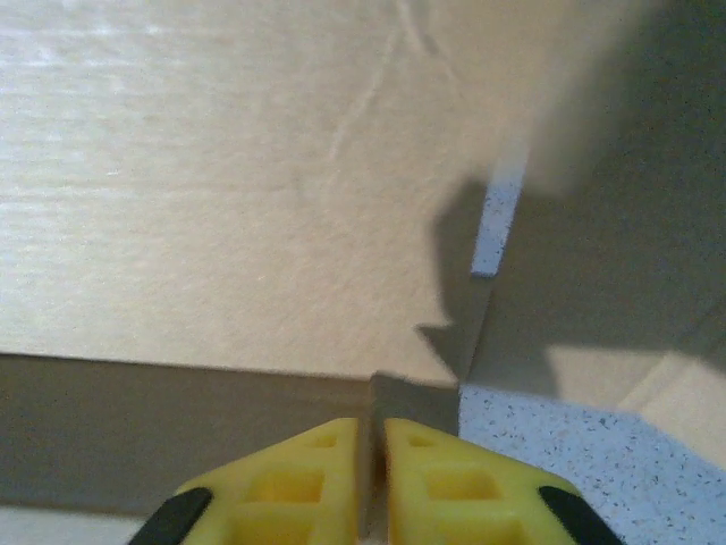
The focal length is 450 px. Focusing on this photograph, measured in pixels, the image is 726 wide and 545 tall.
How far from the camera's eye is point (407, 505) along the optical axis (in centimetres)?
6.0

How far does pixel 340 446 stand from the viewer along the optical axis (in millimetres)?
77

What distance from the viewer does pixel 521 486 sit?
0.06 meters

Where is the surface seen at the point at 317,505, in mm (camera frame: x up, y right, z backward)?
(-31, -6, -60)

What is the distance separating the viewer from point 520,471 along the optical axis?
68mm

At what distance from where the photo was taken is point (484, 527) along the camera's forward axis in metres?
0.06

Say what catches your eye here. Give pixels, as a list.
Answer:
- cardboard wall [227,204]

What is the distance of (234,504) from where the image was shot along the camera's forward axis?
60 millimetres

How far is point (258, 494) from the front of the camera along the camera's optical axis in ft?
0.23

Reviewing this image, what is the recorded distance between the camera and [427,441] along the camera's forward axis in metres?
0.08
